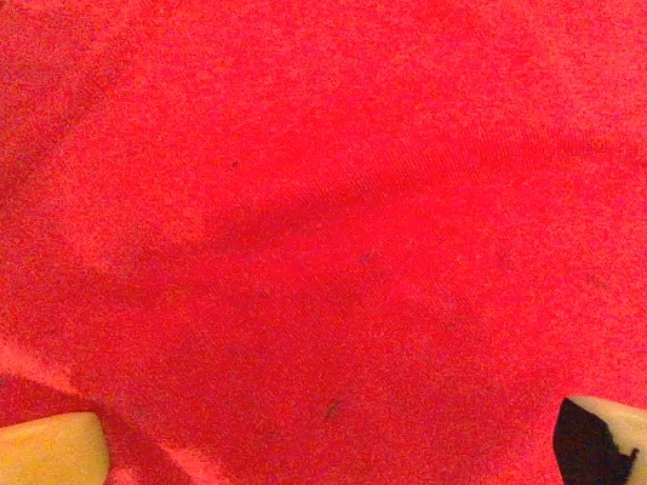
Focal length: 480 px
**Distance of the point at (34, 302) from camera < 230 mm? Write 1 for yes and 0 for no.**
1

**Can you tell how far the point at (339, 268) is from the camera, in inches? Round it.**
4 in

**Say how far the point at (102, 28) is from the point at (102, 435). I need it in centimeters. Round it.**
8 cm

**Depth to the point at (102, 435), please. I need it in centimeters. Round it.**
9 cm

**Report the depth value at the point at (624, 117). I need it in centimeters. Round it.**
11 cm

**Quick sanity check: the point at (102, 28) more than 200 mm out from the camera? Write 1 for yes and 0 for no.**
0

